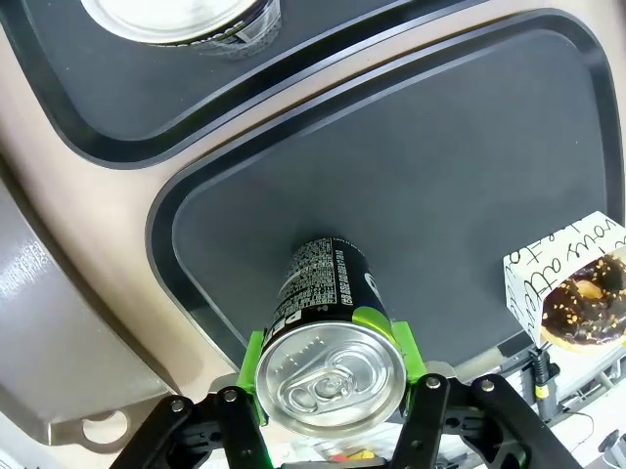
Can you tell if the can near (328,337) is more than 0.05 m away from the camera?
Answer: Yes
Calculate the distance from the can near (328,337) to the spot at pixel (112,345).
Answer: About 0.224 m
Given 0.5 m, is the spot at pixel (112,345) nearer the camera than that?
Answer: Yes
